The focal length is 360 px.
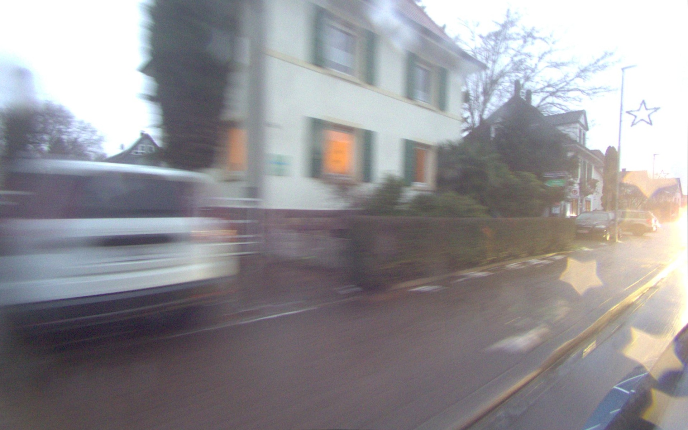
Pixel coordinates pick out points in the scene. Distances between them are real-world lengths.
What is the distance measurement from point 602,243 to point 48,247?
18799mm

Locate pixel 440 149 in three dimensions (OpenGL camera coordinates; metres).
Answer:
(3.78, 2.20, -13.35)

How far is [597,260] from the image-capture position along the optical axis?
9539 millimetres

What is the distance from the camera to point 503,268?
804cm

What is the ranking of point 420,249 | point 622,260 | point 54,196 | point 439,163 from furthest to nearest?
point 439,163 → point 622,260 → point 420,249 → point 54,196

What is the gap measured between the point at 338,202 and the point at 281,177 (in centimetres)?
185

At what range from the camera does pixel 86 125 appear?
55.1 meters

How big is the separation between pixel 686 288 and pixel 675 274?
1998 millimetres

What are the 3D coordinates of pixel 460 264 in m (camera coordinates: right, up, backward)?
(2.43, -1.04, -7.15)

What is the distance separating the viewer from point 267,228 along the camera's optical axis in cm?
863

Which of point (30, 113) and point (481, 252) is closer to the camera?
point (481, 252)

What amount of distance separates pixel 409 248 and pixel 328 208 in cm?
435

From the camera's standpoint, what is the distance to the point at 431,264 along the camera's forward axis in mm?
6418

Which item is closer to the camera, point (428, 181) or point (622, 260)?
point (622, 260)

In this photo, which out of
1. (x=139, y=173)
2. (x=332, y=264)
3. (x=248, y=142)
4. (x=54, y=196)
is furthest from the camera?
(x=248, y=142)

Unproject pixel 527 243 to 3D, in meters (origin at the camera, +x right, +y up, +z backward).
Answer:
(5.01, -0.82, -9.46)

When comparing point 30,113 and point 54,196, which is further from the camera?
point 30,113

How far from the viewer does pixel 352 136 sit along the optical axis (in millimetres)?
10803

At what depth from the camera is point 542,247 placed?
10.0m

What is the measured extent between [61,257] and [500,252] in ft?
26.4

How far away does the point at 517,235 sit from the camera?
29.2 feet

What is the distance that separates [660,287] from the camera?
6962mm

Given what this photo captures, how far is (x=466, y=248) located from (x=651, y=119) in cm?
1588
